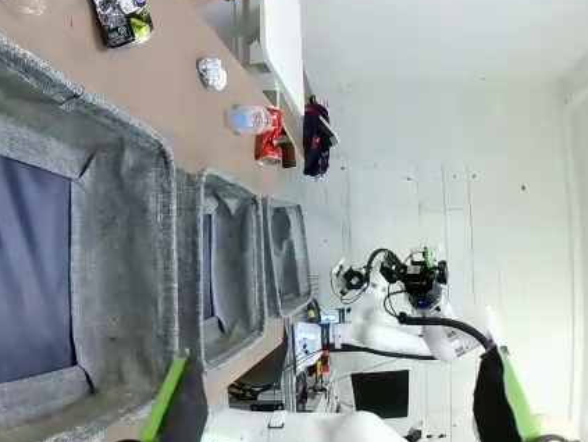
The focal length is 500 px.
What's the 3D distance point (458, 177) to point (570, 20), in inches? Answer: Looks like 62.2 in.
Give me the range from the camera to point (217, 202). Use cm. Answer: It's roughly 75.1 cm from the lens.
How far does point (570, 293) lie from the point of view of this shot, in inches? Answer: I'd say 139.4 in.
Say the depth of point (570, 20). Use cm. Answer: Close to 257.8 cm.
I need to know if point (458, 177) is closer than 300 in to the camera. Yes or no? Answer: Yes
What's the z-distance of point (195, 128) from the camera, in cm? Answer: Around 72.1 cm.
